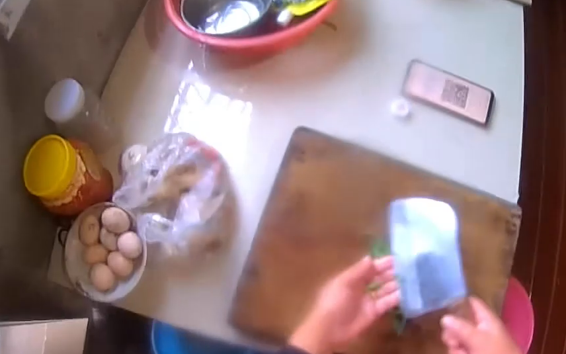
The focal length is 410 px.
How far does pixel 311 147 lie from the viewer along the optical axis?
604mm

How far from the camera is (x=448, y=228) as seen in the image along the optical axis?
449mm

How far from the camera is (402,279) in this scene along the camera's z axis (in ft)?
1.500

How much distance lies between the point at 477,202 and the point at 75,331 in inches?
57.86

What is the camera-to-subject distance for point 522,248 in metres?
1.256

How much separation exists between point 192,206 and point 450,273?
1.181 ft

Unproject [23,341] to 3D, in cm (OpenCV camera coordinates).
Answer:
(-120.6, 68.5, 145.8)

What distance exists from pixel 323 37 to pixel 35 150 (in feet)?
1.783

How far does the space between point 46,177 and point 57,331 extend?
119.3cm

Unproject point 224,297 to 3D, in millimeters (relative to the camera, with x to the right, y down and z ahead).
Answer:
(-98, 194, 637)

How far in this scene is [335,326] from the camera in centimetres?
42.9

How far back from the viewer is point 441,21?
694 millimetres

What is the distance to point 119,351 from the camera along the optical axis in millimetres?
1200

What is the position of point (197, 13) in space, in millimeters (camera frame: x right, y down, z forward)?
(-166, -310, 718)

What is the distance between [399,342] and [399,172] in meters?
0.249

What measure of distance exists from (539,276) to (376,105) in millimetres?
1020

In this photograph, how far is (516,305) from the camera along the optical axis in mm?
842

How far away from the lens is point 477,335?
1.250 ft
